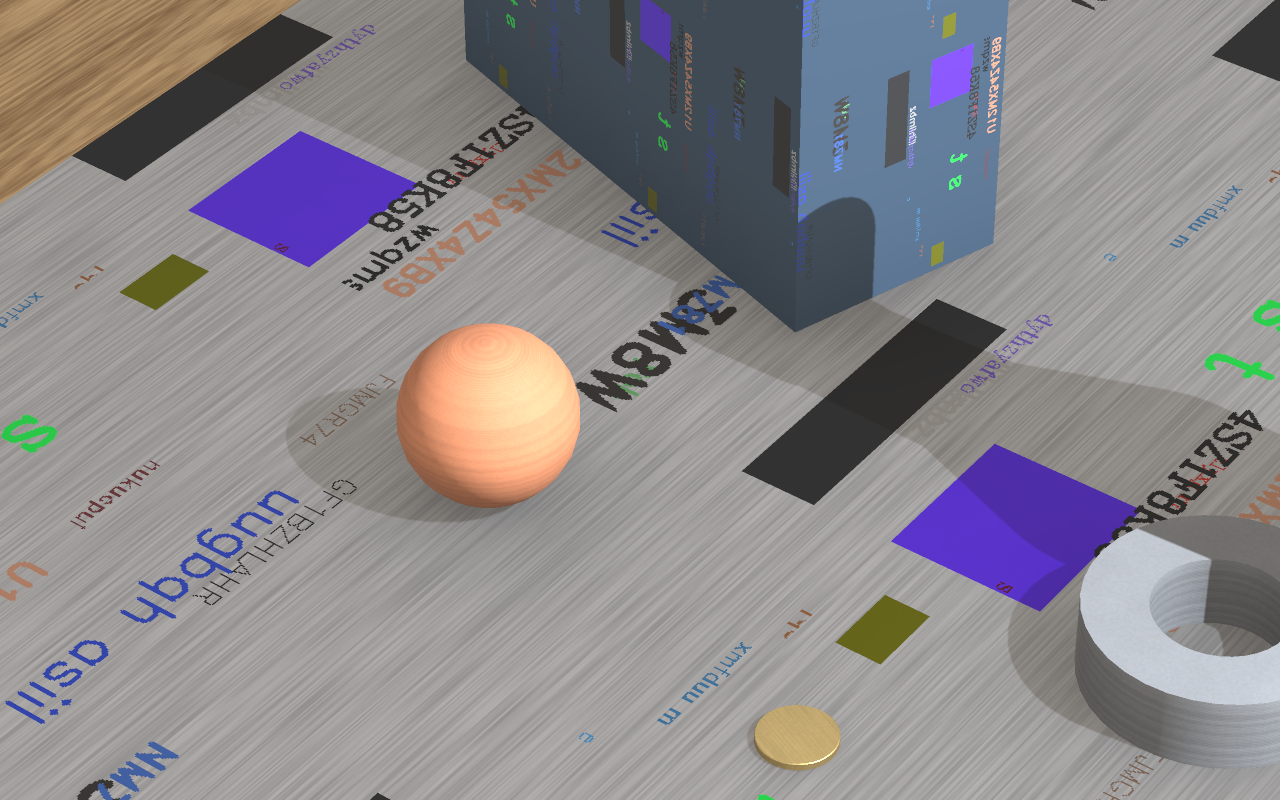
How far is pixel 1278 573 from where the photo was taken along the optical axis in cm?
88.8

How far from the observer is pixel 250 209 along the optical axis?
1029mm

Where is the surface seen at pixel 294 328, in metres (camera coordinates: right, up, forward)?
(-0.085, 0.018, 0.990)

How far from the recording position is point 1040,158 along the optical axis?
104.5cm

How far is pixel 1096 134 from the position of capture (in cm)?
105.3

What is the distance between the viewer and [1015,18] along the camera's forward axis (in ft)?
3.596

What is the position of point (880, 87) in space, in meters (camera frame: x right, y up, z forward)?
(0.058, 0.075, 0.957)

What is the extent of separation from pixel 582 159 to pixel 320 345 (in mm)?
101

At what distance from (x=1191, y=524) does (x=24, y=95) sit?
60.53 inches

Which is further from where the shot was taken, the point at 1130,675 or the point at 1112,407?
the point at 1112,407

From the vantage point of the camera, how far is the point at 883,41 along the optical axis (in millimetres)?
949

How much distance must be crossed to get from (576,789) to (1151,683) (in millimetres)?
126

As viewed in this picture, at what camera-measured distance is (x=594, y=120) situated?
1.032 metres

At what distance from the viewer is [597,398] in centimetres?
96.8

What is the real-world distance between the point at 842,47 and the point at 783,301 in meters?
0.074

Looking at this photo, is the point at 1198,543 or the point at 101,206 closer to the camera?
the point at 1198,543

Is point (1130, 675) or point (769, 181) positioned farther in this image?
point (769, 181)

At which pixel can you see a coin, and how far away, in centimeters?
(797, 737), 87.3 centimeters
